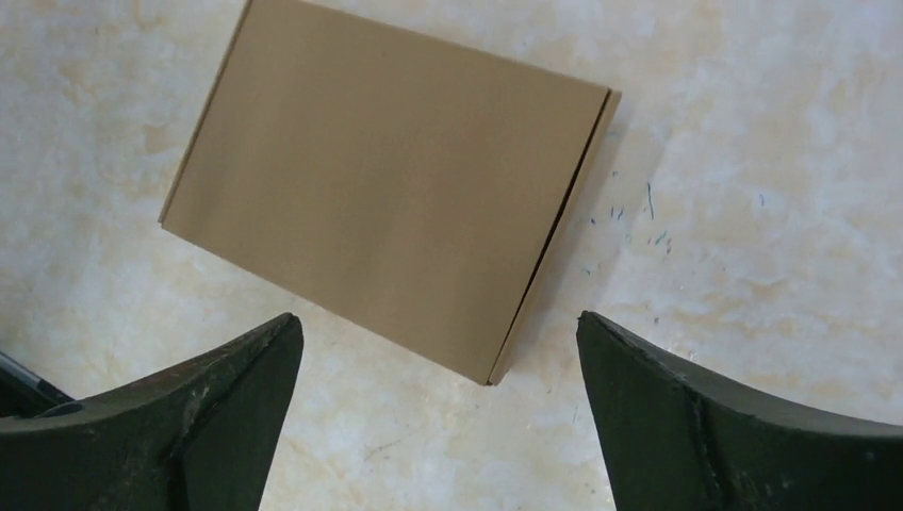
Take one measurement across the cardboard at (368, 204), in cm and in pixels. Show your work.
Physical span: about 17.8 cm
Edge pixels: (326, 307), (437, 40)
Span in pixels = sqrt((437 - 326)^2 + (307 - 40)^2) = 289 px
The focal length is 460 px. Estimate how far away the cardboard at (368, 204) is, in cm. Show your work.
Depth = focal length * physical span / span in pixels = 460 * 17.8 / 289 = 28.3 cm
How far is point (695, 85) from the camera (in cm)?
30.3
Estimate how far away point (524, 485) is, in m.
0.309
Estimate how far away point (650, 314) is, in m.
0.299
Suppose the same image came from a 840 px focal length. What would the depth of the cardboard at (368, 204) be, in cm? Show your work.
Depth = focal length * physical span / span in pixels = 840 * 17.8 / 289 = 51.7 cm
